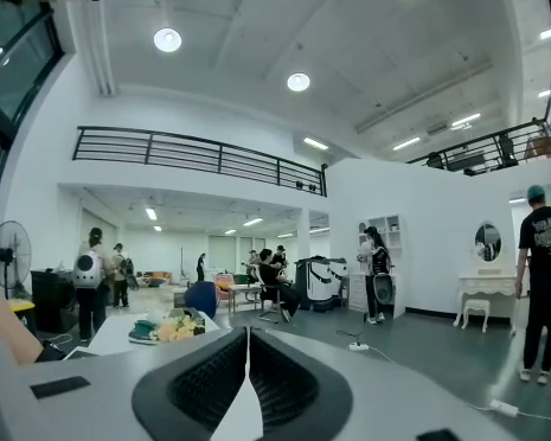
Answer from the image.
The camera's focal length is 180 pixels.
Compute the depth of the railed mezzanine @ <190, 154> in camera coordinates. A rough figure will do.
roughly 347 cm
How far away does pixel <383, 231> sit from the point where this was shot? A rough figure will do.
roughly 357 cm
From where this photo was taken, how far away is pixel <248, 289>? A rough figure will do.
roughly 330 cm
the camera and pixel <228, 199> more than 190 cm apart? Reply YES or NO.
YES
